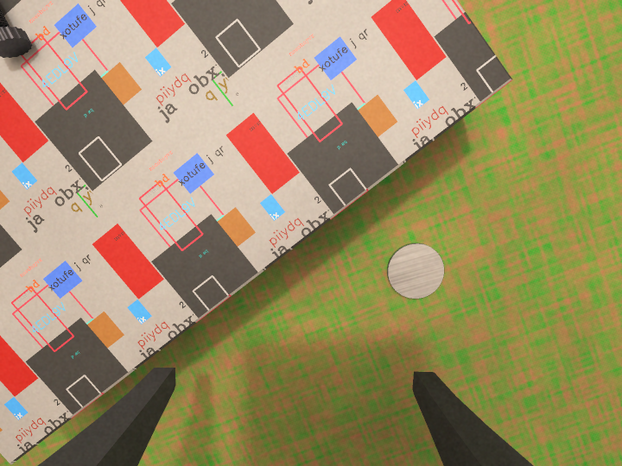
Q: which of the box at (x=192, y=164) and the coin at (x=415, y=270) does the camera see from farther away
Options: the box | the coin
A: the coin
Q: Measured from the camera, is the spot at pixel (x=487, y=154) farther than the spot at pixel (x=95, y=26)?
Options: Yes | No
A: Yes
Q: How much further from the lens than the spot at pixel (x=260, y=21) is the spot at pixel (x=193, y=394)?
Options: 2.3 inches | 0.9 inches | 1.4 inches
A: 2.3 inches
Q: How far away from the viewer does the spot at pixel (x=322, y=431) sit?
Options: 9.7 inches | 6.7 inches
A: 6.7 inches
Q: Which one is more in the foreground, the spot at pixel (x=325, y=418) or the spot at pixel (x=163, y=223)?
Options: the spot at pixel (x=163, y=223) | the spot at pixel (x=325, y=418)
A: the spot at pixel (x=163, y=223)
